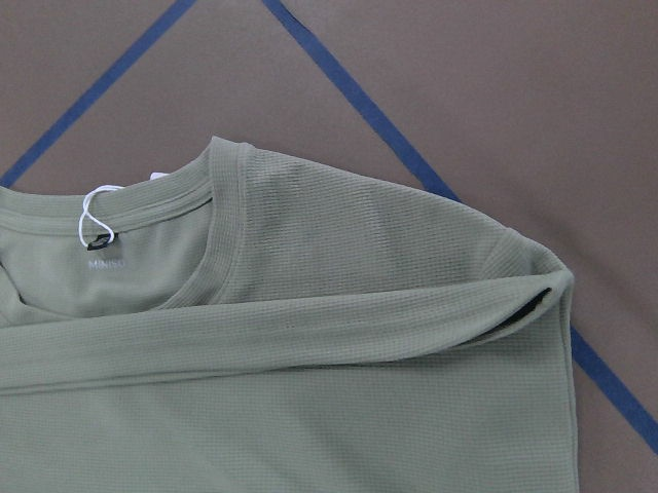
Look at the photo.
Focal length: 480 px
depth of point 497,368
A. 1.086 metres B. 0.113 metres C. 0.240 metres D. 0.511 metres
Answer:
C
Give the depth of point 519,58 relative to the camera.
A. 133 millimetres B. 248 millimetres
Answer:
B
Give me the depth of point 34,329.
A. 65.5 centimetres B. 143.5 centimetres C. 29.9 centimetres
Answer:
C
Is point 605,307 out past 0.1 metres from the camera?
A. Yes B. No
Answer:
A
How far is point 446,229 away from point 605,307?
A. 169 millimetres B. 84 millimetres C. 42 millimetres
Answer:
B
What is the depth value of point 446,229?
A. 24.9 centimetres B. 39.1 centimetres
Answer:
A
